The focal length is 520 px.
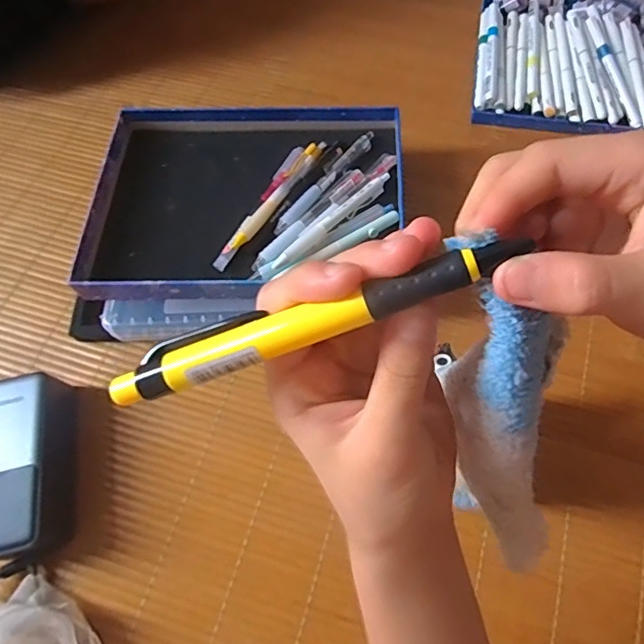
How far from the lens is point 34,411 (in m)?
0.448

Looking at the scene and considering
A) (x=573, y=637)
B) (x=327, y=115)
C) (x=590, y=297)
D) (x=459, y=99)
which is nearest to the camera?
(x=590, y=297)

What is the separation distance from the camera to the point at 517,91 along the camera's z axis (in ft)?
1.747

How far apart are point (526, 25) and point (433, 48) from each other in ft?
0.366

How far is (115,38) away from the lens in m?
0.674

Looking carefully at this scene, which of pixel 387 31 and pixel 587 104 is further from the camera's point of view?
pixel 387 31

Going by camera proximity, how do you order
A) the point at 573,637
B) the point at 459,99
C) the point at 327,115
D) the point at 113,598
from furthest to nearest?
the point at 459,99 → the point at 327,115 → the point at 113,598 → the point at 573,637

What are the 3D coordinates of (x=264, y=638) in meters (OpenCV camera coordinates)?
(-0.038, 0.229, 0.422)

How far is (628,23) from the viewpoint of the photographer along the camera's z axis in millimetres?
520

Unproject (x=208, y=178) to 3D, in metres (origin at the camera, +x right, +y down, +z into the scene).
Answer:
(-0.106, -0.140, 0.504)

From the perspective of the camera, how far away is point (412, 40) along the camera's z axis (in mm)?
603

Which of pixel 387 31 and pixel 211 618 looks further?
pixel 387 31

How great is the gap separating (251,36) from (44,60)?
26.8cm

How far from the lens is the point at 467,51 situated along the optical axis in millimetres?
578

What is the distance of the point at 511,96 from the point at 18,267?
1.766ft

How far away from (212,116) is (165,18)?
0.274 m

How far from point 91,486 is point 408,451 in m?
0.384

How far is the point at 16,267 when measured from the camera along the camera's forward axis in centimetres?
55.1

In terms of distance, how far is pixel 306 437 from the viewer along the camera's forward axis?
0.173m

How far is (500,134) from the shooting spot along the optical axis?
0.543 m

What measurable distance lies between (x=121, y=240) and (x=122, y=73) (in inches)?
11.75

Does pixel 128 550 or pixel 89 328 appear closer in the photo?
pixel 128 550

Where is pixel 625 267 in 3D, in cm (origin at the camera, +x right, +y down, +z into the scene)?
(7.8, -1.4, 12.5)
